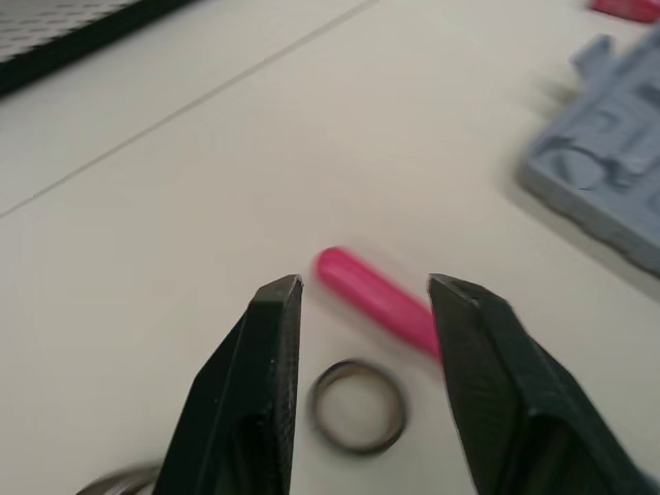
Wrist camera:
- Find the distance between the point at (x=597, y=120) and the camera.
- 26.3 cm
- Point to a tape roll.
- (x=358, y=406)
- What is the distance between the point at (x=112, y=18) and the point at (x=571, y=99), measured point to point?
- 34.4 cm
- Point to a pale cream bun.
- I can't answer that: there isn't a pale cream bun in the photo.
